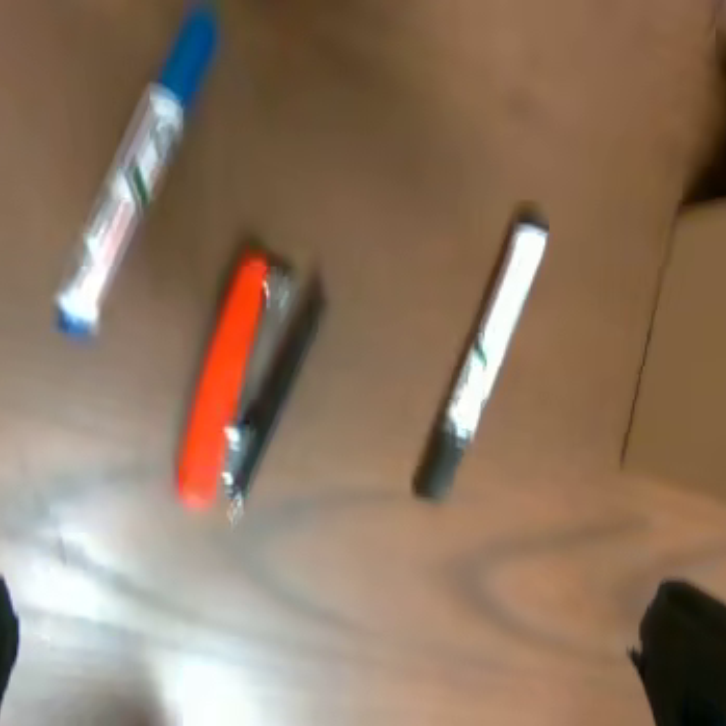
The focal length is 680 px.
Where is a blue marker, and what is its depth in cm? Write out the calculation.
Pixel: (132, 179)
Endpoints: (116, 156), (163, 177)
Span in pixels = √((163 − 116)² + (177 − 156)²) = 51 px
True span ≈ 1.9 cm
Depth = focal length × true span ÷ span in pixels = 680 × 1.9 ÷ 51 = 25.3 cm
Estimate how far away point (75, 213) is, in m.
0.274
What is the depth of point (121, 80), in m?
0.274
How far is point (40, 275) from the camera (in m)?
0.273
